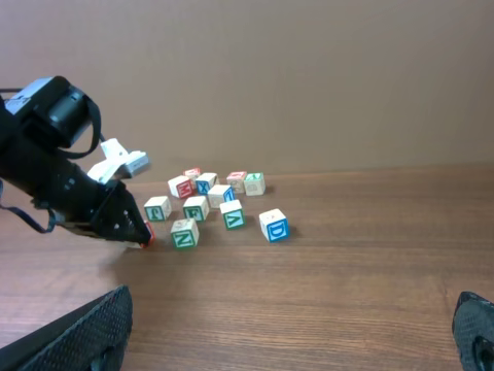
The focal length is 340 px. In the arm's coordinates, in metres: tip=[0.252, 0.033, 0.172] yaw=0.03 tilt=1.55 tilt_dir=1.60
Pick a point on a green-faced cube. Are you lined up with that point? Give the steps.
Green-faced cube: pixel (231, 207)
Going straight down, the gripper lands: below the image
Offset right in the image ≈ -0.116 m
Offset up in the image ≈ 0.365 m
Image right, in the arm's axes = (cos(yaw), sin(yaw)) = (cos(0.03), sin(0.03)) = (1.000, 0.030)
Image up, in the arm's axes = (-sin(yaw), cos(yaw)) = (-0.030, 1.000)
Move = offset right * image right + offset up * image up = -0.116 * (1.000, 0.030) + 0.365 * (-0.030, 1.000) = (-0.127, 0.362) m
Goal = tip + move = (0.252, 0.033) + (-0.127, 0.362) = (0.125, 0.395) m
Distance to move = sqrt((-0.127)^2 + 0.362^2) = 0.384 m
Lined up (within 0.02 m)? 0.384 >= 0.02, so no
